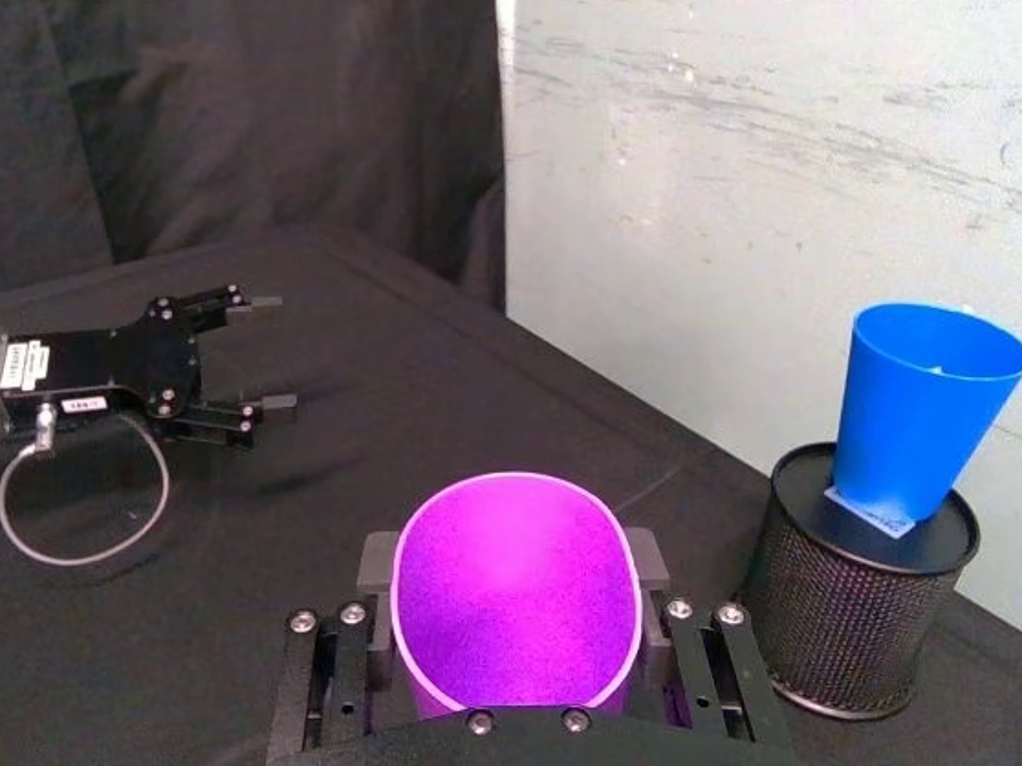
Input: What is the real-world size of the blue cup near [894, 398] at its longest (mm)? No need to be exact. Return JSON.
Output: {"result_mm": 92}
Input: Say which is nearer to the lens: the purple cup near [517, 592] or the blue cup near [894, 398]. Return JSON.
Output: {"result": "purple cup"}
